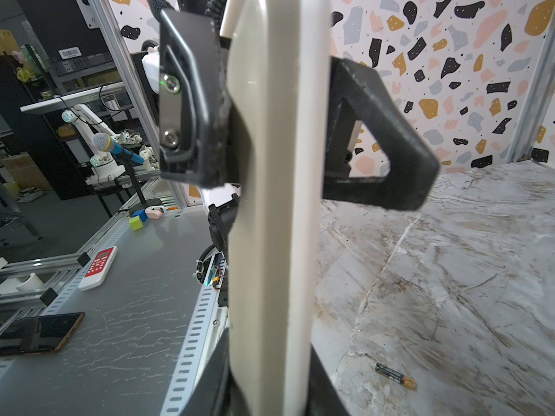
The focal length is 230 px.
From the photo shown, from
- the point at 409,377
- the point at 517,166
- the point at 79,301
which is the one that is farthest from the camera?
the point at 517,166

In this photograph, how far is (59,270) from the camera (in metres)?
0.61

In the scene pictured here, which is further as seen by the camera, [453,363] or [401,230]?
[401,230]

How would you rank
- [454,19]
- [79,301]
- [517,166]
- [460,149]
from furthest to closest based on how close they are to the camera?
1. [460,149]
2. [517,166]
3. [454,19]
4. [79,301]

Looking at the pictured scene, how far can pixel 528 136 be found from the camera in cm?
67.4

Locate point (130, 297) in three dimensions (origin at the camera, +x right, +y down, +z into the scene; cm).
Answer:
(-31.9, 18.1, 48.9)

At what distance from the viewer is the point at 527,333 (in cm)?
33.2

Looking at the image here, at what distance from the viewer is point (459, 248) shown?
46.3cm

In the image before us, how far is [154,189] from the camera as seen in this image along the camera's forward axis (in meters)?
0.96

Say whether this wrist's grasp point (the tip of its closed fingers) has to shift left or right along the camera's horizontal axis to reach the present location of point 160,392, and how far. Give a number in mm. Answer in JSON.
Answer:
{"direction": "left", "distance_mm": 162}

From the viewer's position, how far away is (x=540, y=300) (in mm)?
364

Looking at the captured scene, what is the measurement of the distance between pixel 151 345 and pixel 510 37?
992 mm

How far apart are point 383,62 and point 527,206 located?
0.44 metres

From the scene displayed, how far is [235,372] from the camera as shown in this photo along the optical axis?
0.07 metres

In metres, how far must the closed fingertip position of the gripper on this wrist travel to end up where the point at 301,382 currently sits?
0.04

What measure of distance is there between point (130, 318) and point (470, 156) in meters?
0.97

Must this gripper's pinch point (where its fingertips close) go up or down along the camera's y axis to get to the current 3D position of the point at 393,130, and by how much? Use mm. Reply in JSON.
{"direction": "up", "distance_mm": 73}

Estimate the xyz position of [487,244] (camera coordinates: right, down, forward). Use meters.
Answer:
(0.388, 0.063, 0.461)

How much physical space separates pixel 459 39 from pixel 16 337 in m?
1.16

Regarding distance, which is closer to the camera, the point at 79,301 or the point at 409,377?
the point at 409,377

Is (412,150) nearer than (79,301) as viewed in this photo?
Yes

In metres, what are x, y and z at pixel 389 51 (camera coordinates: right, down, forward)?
(0.280, -0.369, 0.601)

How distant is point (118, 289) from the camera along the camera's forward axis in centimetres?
51.2

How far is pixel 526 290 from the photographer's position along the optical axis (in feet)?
1.24

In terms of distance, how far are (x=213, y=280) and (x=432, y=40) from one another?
0.74 metres

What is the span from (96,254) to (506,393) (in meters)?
0.86

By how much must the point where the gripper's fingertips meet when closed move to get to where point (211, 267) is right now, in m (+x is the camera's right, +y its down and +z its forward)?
(-0.146, 0.079, 0.433)
